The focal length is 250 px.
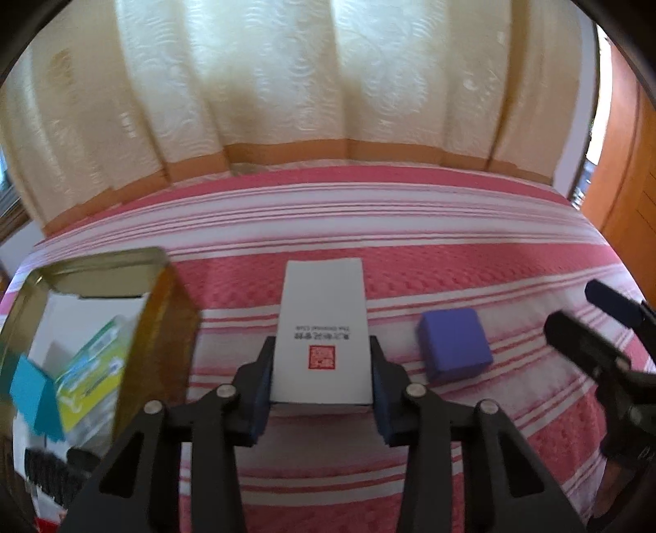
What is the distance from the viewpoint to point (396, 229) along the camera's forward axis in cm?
21.7

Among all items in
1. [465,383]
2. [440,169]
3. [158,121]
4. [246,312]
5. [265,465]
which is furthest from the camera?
[440,169]

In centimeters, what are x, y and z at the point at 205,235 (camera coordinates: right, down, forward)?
(-10.8, -4.2, 21.4)

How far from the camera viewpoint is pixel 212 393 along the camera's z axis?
0.073 m

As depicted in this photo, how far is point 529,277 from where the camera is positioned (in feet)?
0.575

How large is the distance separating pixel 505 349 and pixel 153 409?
194 millimetres

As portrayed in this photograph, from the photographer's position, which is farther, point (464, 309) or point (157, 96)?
point (157, 96)

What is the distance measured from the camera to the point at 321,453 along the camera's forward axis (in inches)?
3.92

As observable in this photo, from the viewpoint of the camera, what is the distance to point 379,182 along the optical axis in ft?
0.921

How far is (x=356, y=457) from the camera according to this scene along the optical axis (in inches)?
3.85

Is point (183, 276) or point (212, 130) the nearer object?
point (183, 276)

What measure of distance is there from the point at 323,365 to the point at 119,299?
0.168m

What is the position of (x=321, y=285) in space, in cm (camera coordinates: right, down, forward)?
(0.0, 0.2, 12.1)

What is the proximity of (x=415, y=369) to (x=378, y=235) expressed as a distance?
12.1 cm

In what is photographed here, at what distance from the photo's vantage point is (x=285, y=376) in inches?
3.66

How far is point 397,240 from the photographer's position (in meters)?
0.207

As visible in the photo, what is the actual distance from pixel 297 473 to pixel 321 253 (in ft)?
0.500

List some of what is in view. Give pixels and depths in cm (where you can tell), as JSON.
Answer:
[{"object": "flat white rectangular cardboard box", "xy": [322, 328], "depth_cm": 10.6}, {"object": "open amber-sided tin box", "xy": [164, 328], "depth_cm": 11.2}, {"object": "turquoise card", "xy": [31, 394]}, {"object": "small purple rectangular block", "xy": [453, 347], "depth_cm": 11.7}, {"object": "green-and-white carton", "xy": [94, 369]}]
